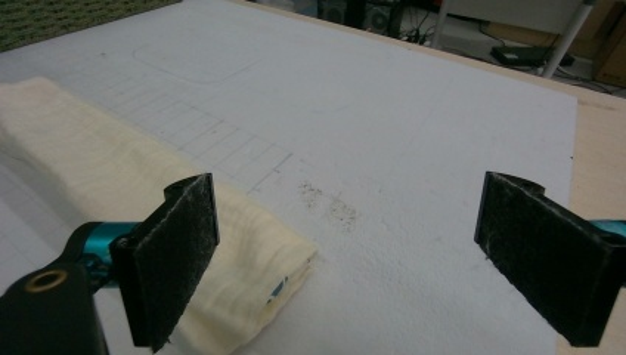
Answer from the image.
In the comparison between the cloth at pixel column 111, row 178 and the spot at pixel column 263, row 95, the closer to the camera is the cloth at pixel column 111, row 178.
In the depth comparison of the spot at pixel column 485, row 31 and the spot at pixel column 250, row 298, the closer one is the spot at pixel column 250, row 298.
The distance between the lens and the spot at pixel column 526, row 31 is 2.065 metres.
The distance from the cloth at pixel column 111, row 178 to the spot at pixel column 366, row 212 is 0.164 metres.
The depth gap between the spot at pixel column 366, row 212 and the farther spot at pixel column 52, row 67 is 0.141 metres.
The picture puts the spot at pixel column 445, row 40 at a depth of 2.103 metres.
